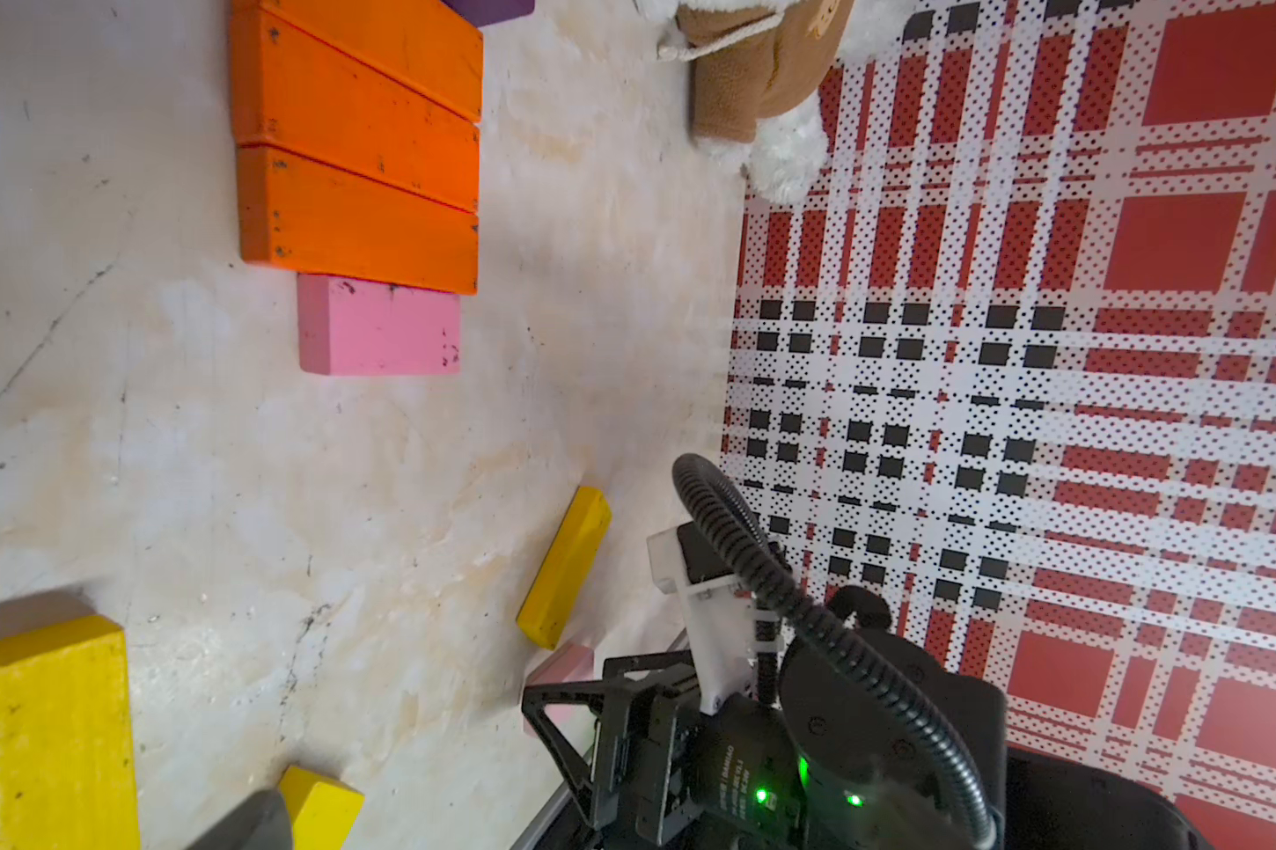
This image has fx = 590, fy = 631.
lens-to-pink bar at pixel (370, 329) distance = 19.9 cm
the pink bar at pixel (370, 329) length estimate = 6.0 cm
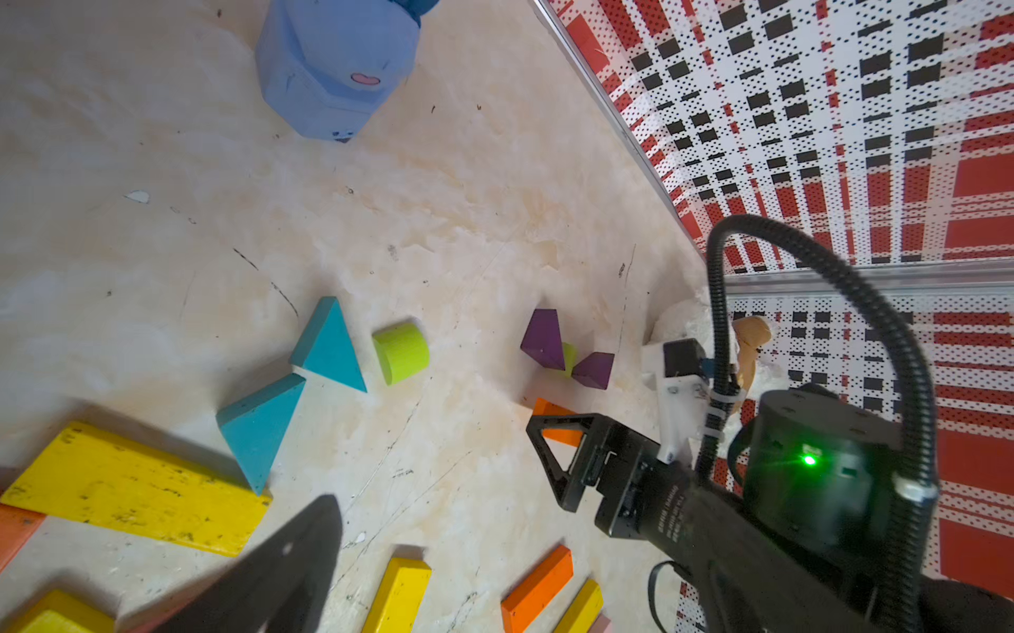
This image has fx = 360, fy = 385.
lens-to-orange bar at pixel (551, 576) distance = 36.2 cm
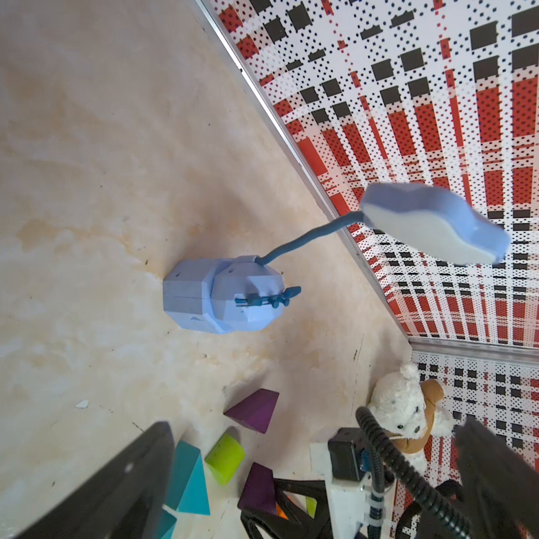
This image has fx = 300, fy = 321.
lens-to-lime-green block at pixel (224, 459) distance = 29.5 cm
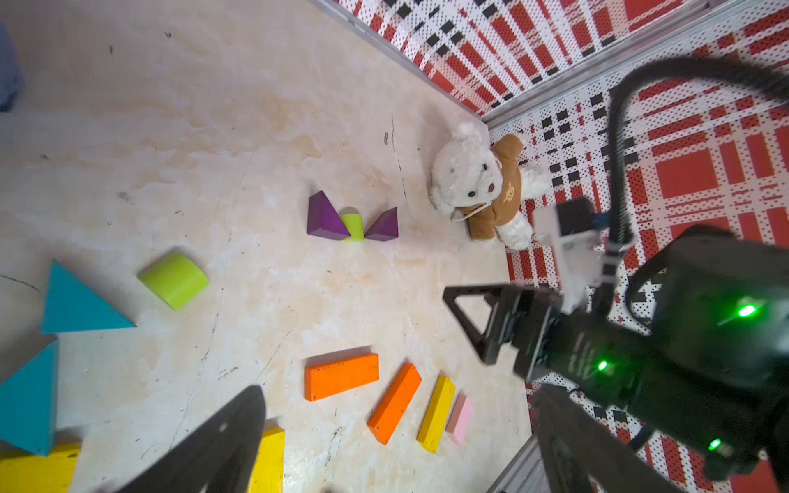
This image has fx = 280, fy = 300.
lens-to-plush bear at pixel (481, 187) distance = 46.4 cm
